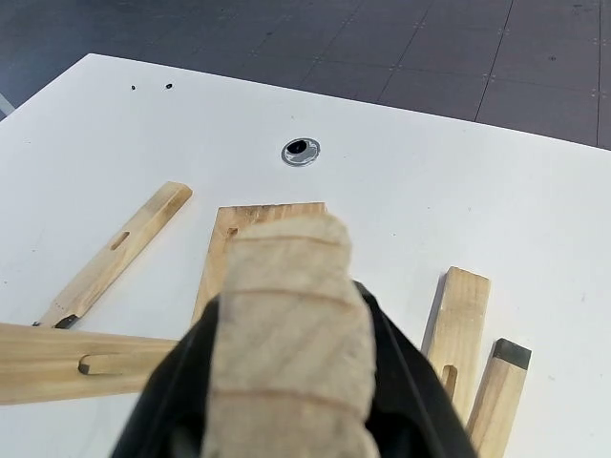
### What's the camera depth reading for point <19, 234>? Measure in inches. A rough figure will do. Write numbers in words.
Fourteen inches

### What's the camera depth reading for point <73, 322>? Measure in inches. A rough figure will do. Write numbers in words.
Eleven inches

### What's the camera depth reading for point <517, 403>? Measure in inches. A rough figure will do. Write numbers in words.
Eight inches

### What's the camera depth reading for point <65, 147>? Measure in inches. A rough figure will do. Write numbers in words.
Eighteen inches

### What's the camera depth reading for point <536, 417>? Measure in inches. A rough figure will do. Write numbers in words.
Eight inches

### What's the camera depth reading for point <63, 170>? Measure in inches. A rough figure will do. Write numbers in words.
Seventeen inches

### How far back from the lens is point <173, 141>? Measure in inches. A rough figure will do. Write numbers in words.
Sixteen inches

### What's the 3D distance point <73, 322> to point <63, 170>? Measure in inches. A rough figure will do. Write numbers in words.
Eleven inches

